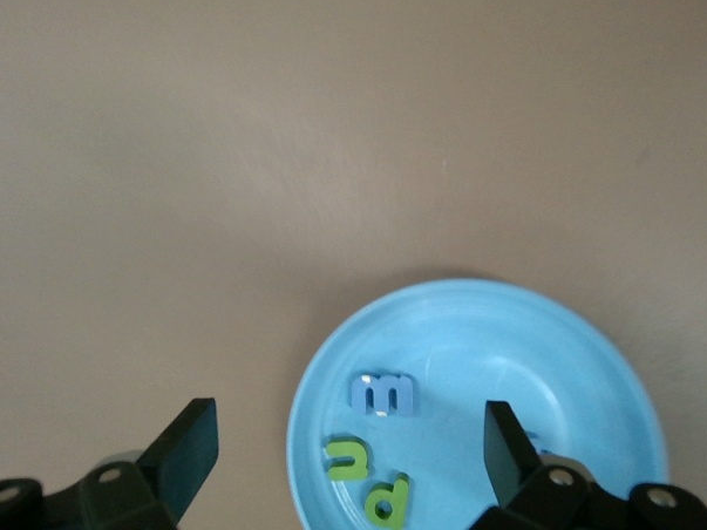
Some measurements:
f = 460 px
The approach-axis offset between the TCP and the small green letter at <387, 500> is 0.093 meters.
Right now, the blue plate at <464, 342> is 0.116 meters from the gripper tips.
Relative to the gripper, the small green letter at <387, 500> is on the right.
In the camera picture, the vertical way to aim at the small green letter at <387, 500> is down.
